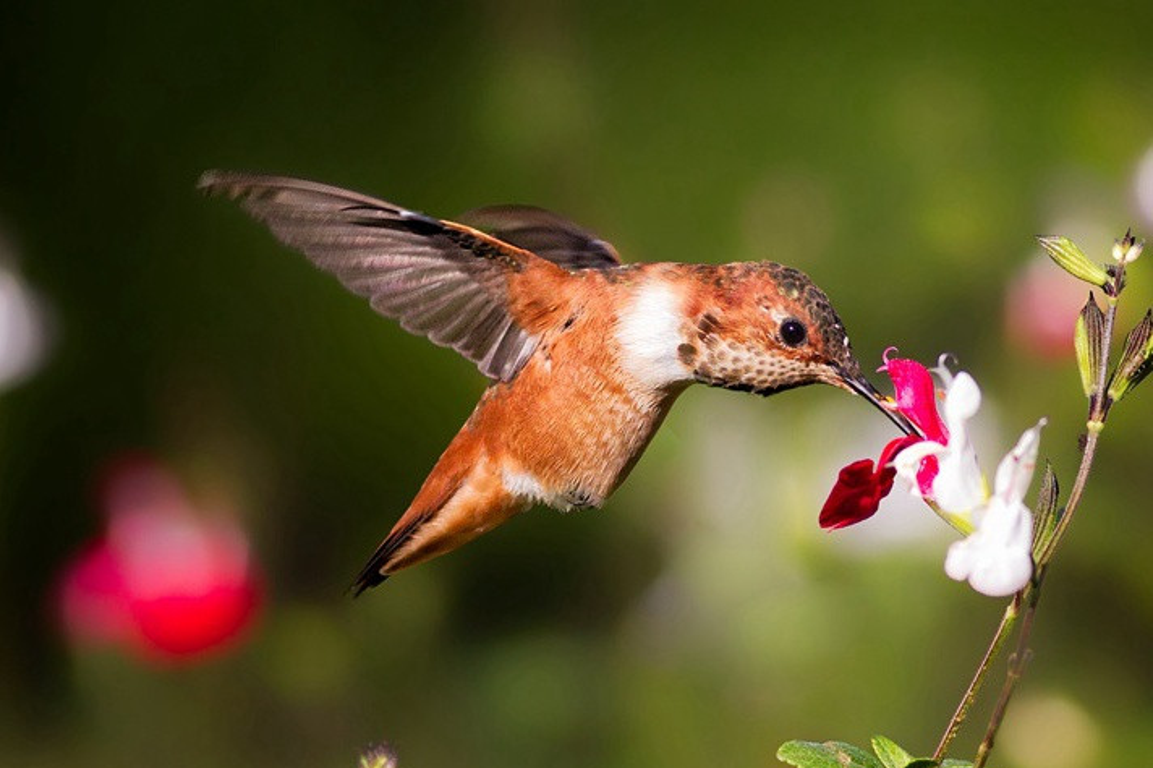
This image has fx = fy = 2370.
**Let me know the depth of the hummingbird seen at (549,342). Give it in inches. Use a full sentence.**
The distance from the camera to the hummingbird seen at (549,342) is 12.9 in.

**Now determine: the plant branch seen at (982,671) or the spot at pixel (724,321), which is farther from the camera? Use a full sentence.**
Of the plant branch seen at (982,671) and the spot at pixel (724,321), the one sitting further away is the spot at pixel (724,321).

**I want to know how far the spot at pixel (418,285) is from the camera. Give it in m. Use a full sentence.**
The estimated depth of the spot at pixel (418,285) from the camera is 0.327 m.

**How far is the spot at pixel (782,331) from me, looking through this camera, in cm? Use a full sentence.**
Relative to the camera, the spot at pixel (782,331) sits at a depth of 28.1 cm.

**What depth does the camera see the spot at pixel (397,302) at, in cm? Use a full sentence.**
The camera sees the spot at pixel (397,302) at a depth of 32.5 cm.

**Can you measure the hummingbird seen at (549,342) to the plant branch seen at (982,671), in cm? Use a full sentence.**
The hummingbird seen at (549,342) and the plant branch seen at (982,671) are 10.0 cm apart.

